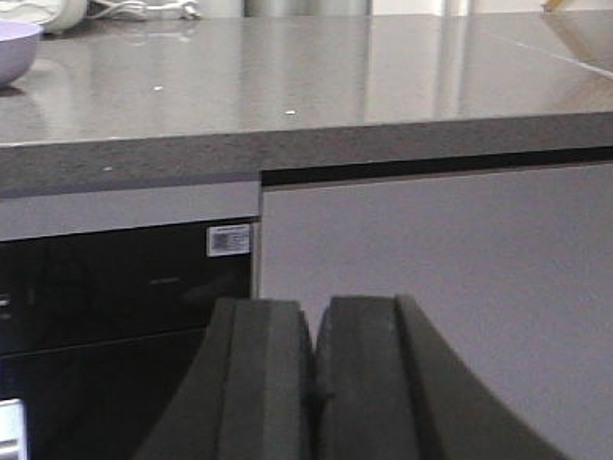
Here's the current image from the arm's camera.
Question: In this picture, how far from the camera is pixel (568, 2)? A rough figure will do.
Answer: 56 in

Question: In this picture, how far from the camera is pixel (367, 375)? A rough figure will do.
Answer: 4 in

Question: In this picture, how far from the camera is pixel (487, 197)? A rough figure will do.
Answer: 32 in

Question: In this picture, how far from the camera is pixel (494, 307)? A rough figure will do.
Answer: 34 in

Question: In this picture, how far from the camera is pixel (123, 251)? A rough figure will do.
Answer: 28 in

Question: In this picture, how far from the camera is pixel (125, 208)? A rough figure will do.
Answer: 28 in

